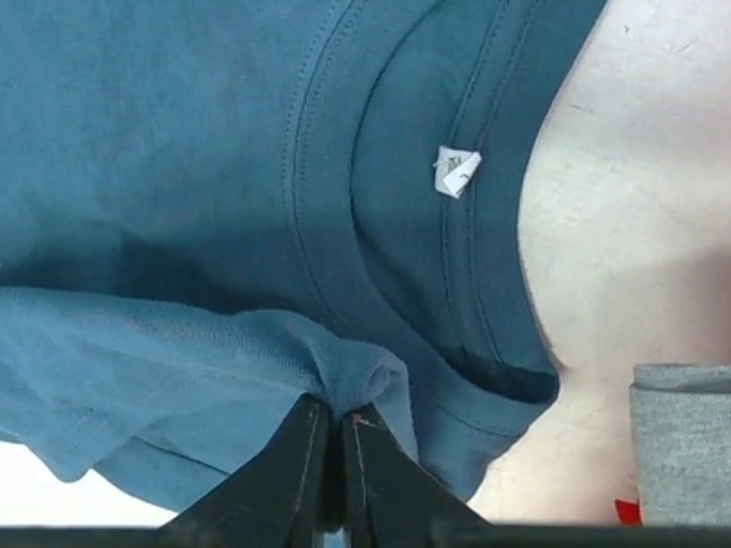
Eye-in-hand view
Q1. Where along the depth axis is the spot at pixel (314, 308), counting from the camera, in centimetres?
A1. 24.9 cm

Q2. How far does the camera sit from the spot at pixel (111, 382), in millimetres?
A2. 235 mm

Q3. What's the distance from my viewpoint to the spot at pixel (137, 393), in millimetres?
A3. 238 mm

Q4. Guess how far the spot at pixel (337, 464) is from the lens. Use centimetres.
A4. 12.5 cm

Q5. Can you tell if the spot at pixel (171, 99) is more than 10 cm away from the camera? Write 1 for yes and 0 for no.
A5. 1

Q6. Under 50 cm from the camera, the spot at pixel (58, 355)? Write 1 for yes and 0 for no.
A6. 1

